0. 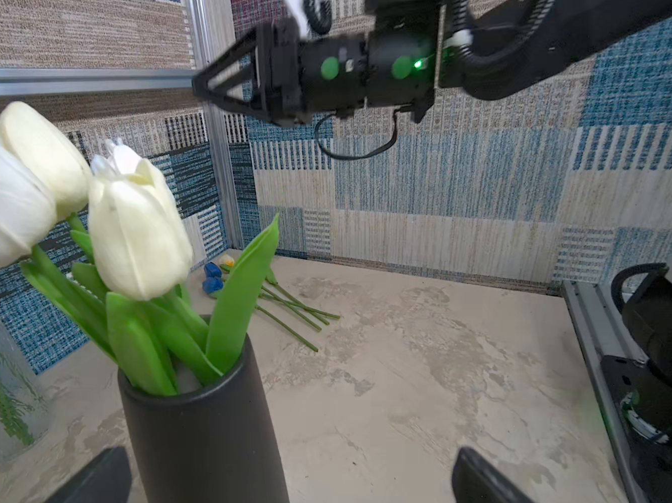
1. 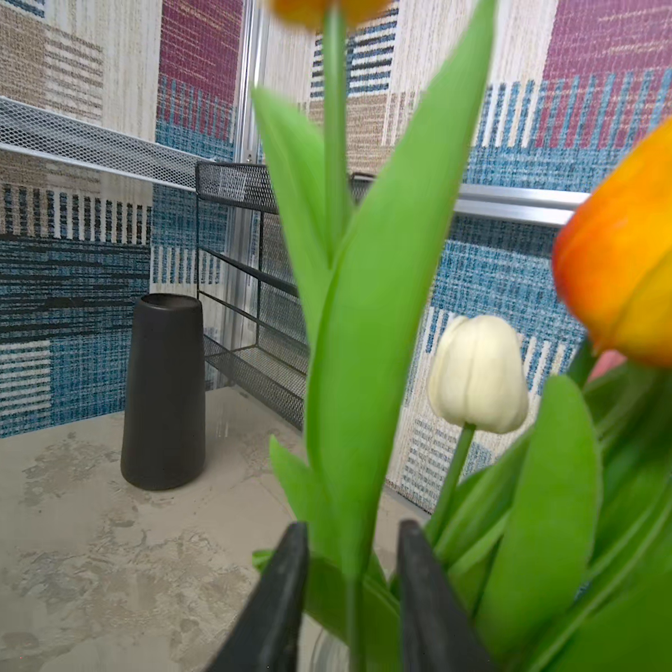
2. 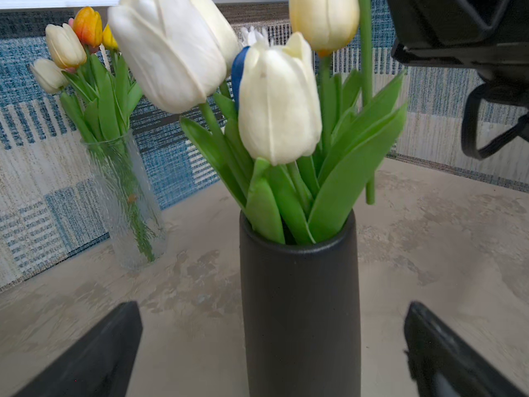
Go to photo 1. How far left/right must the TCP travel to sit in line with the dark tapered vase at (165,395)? Left: 8.3 in.
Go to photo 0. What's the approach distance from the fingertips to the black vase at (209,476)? 2.0 in.
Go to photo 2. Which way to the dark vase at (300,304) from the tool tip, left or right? Right.
